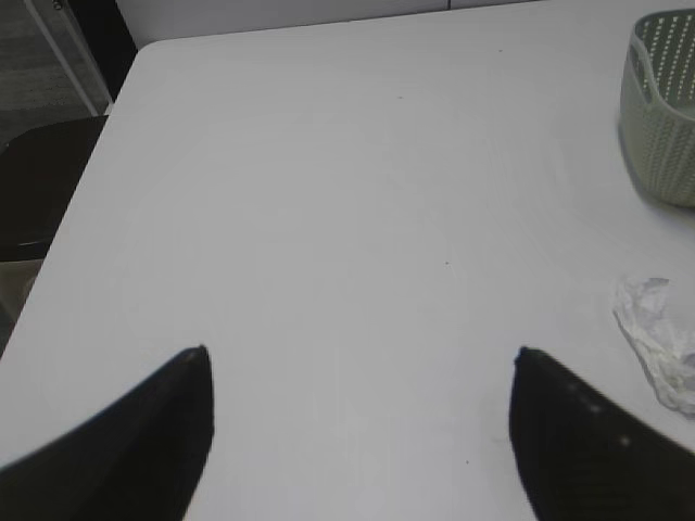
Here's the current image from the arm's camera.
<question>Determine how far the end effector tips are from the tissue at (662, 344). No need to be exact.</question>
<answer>0.31 metres</answer>
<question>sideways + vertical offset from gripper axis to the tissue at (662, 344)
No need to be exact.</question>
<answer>right by 0.20 metres, down by 0.11 metres</answer>
